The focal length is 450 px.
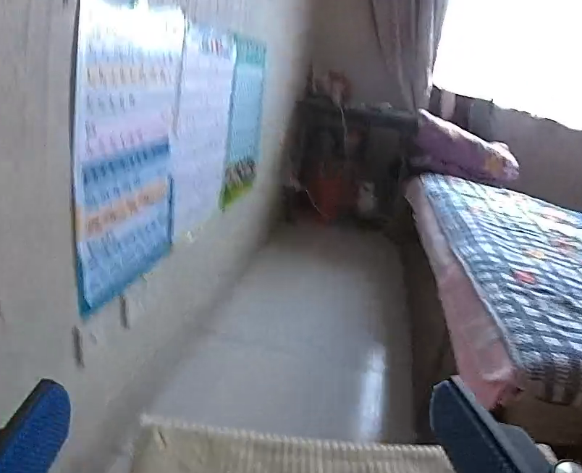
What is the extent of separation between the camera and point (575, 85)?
2498mm

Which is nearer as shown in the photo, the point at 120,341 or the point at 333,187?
the point at 120,341

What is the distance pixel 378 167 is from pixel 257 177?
1.128 meters

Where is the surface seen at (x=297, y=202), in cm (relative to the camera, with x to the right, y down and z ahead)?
(3.8, -20.5, 267.5)

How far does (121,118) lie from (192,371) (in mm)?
799

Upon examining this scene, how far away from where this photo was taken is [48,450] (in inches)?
3.43

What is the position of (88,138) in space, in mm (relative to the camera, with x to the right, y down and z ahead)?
(-334, -167, 679)

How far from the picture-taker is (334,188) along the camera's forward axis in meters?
2.663

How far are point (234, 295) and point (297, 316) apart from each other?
0.264 metres

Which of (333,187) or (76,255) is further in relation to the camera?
(333,187)

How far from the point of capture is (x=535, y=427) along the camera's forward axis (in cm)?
65.3

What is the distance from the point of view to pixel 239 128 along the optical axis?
1.512 m

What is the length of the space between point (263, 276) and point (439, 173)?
1136 mm

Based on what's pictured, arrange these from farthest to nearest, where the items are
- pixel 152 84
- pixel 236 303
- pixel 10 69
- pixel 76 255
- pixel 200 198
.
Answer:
1. pixel 236 303
2. pixel 200 198
3. pixel 152 84
4. pixel 76 255
5. pixel 10 69

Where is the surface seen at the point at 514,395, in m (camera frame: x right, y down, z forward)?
(0.369, 0.251, 0.629)

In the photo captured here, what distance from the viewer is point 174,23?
883 millimetres

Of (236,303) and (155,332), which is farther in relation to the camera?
(236,303)

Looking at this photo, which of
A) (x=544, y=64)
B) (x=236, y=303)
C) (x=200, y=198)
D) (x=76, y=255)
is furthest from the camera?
(x=544, y=64)

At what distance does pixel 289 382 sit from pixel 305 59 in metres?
1.913

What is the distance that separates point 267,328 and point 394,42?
6.517ft

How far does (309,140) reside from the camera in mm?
2728

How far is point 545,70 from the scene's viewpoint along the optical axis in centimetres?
251.8

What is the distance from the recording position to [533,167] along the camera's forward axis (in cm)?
271.5
